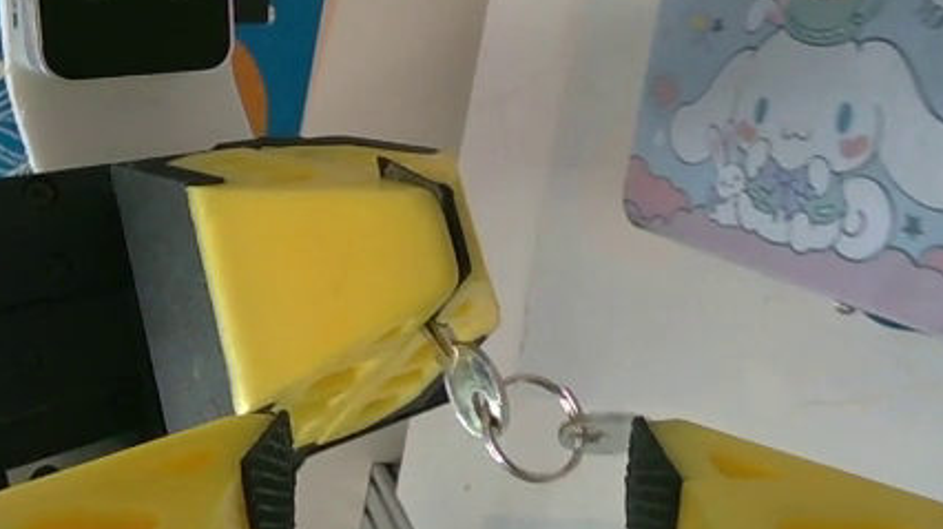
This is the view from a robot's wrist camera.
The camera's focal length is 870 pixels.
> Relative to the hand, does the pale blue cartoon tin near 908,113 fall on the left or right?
That's right.
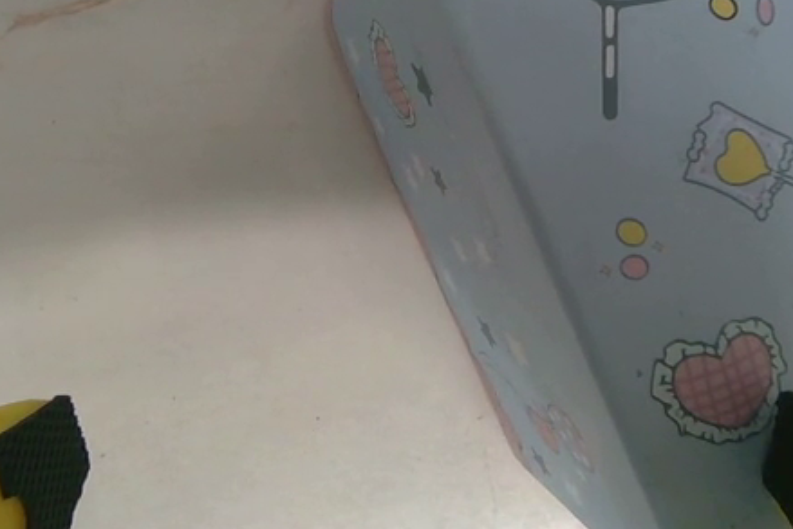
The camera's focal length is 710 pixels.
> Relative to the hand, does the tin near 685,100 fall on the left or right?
That's right.
